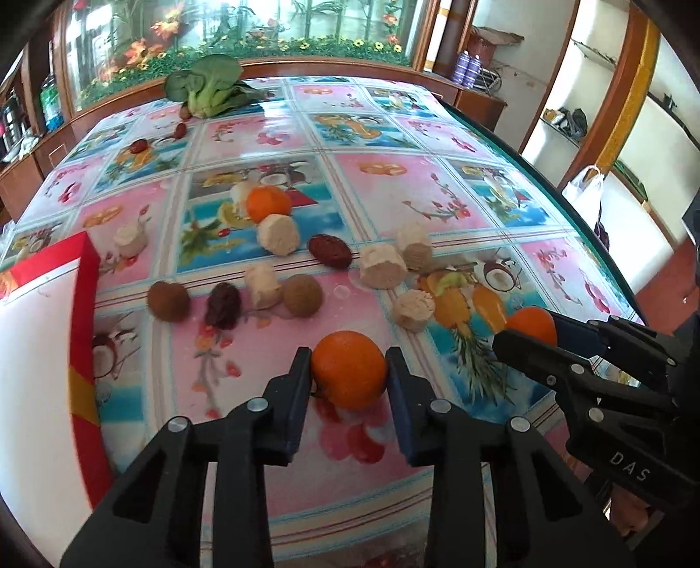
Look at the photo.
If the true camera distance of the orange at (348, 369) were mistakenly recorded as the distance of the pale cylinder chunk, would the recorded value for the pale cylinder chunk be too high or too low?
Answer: Too low.
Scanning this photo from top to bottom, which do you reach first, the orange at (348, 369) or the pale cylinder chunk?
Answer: The pale cylinder chunk.
